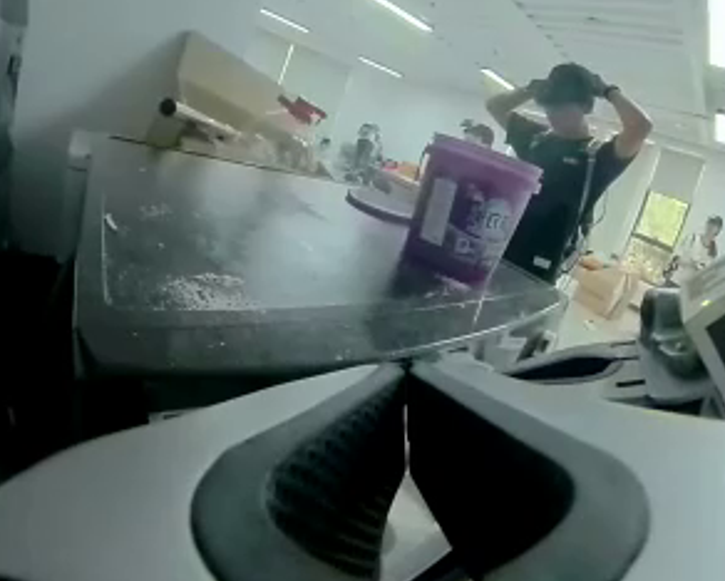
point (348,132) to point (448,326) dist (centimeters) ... 480.1
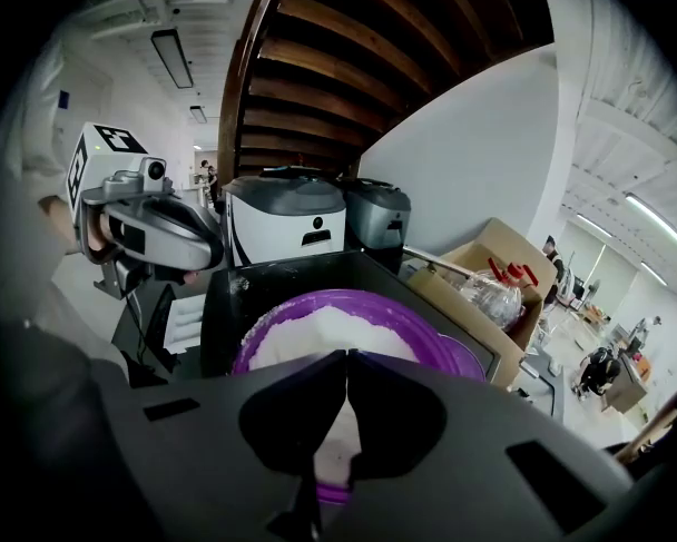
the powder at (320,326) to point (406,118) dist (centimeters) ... 176.3
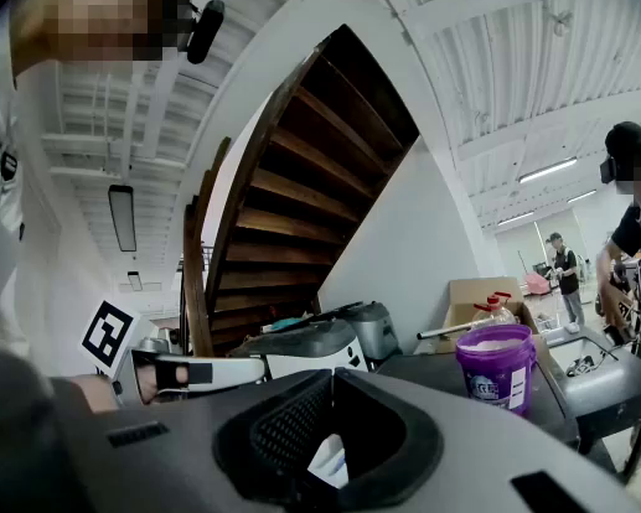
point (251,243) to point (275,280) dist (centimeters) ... 48.2
